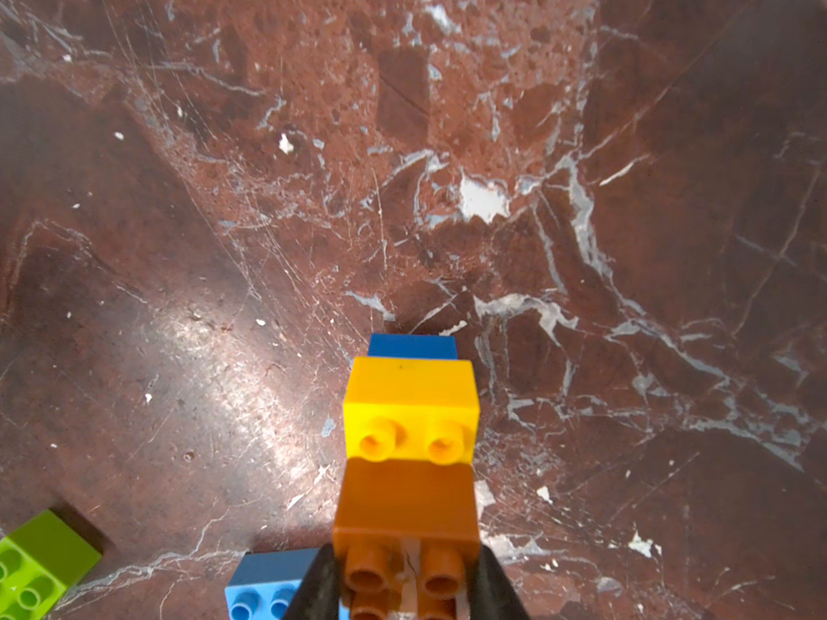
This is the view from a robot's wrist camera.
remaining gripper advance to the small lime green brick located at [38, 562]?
Approx. 38 mm.
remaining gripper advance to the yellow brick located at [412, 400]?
Approx. 14 mm.
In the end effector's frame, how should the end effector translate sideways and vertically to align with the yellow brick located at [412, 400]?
Right 2 mm / up 35 mm.
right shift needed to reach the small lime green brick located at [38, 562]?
Nope.
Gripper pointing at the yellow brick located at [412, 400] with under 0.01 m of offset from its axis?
Nope.
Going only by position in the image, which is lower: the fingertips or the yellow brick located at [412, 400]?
The fingertips.
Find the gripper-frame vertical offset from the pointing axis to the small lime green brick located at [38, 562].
Down 57 mm.
